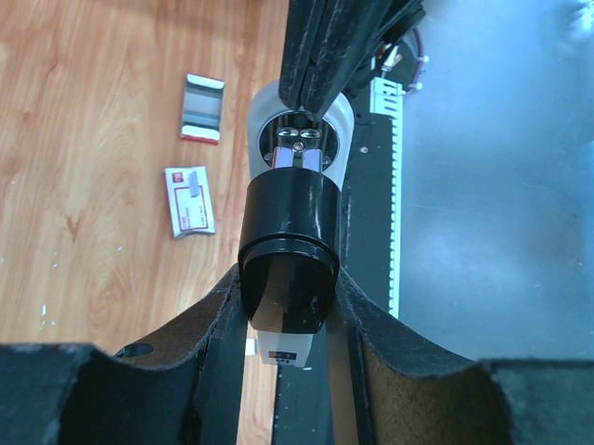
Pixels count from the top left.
Tell me how far it is between the spot at pixel (490, 97) and the spot at pixel (240, 280).
Options: 82.4 cm | 56.0 cm
Answer:
56.0 cm
Tell me how far it is between the spot at pixel (550, 301) and the spot at pixel (525, 342).
Options: 7.2 cm | 3.8 cm
Answer:
7.2 cm
Tell me how far it is between the spot at pixel (316, 299) and the spot at pixel (432, 150).
Options: 43.7 cm | 25.1 cm
Answer:
43.7 cm
